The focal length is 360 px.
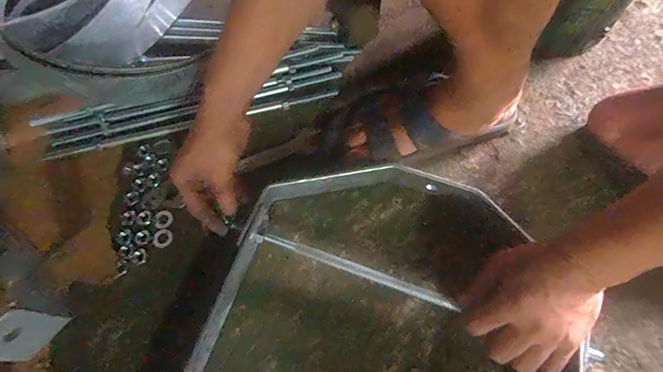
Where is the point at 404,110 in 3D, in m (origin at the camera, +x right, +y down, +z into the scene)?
(0.094, -0.097, 0.464)

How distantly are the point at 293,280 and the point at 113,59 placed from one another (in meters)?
0.426

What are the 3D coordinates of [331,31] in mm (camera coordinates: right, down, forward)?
(0, -238, 552)

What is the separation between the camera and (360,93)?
0.523 m

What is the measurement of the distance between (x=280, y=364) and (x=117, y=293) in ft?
0.691

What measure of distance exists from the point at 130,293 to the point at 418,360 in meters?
0.344

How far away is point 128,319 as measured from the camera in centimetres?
42.0

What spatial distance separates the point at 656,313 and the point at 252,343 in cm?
46.3

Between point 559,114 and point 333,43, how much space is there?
351 millimetres

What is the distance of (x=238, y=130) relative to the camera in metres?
0.406

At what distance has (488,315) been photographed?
1.171ft

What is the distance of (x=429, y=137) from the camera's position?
460 millimetres

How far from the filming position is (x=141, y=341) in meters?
0.412

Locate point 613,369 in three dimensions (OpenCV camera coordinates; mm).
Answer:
(305, 199, 388)

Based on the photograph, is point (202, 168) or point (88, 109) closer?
point (202, 168)

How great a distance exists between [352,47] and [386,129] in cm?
17.3

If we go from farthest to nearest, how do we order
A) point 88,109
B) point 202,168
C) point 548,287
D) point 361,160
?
point 88,109
point 361,160
point 202,168
point 548,287

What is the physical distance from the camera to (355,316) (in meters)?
0.424

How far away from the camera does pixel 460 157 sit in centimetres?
49.4

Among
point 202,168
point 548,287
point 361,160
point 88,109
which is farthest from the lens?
point 88,109

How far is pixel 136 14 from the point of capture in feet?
1.752

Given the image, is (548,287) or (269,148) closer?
(548,287)

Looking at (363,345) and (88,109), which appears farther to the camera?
(88,109)
